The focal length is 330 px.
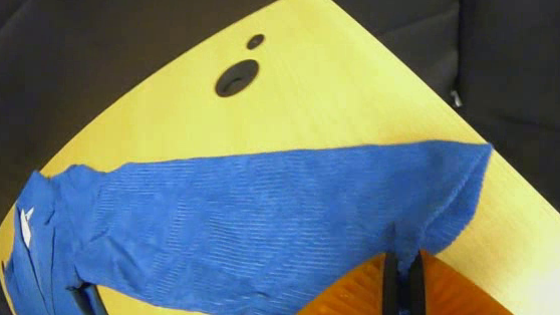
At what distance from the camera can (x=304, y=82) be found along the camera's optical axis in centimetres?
27.2

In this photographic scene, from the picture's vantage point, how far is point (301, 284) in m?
0.174

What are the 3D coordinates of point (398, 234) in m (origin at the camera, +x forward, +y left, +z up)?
(0.160, -0.061, -0.048)

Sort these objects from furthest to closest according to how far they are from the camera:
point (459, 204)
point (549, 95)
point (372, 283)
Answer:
1. point (549, 95)
2. point (459, 204)
3. point (372, 283)

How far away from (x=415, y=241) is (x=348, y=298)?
63mm

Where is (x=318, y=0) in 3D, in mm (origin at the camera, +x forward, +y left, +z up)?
(362, -36, 223)

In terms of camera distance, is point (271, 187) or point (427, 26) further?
point (427, 26)

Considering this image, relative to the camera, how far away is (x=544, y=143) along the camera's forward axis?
1.461 ft

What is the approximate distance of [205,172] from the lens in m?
0.262

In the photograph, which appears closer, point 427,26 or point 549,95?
point 549,95

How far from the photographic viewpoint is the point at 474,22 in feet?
1.421

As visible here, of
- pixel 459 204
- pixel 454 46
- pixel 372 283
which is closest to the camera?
pixel 372 283

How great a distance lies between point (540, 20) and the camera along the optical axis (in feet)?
1.056

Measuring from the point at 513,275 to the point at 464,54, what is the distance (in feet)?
1.743

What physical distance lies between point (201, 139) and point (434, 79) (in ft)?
1.677

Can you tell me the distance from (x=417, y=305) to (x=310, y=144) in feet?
0.503

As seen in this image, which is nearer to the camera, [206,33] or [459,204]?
[459,204]

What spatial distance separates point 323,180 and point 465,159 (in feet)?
0.295

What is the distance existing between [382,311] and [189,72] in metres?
0.372

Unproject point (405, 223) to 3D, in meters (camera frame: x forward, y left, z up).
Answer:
(0.161, -0.065, -0.042)

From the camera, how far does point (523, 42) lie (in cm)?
37.4

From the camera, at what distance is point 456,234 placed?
5.76 inches

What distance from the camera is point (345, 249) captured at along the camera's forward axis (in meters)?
0.174
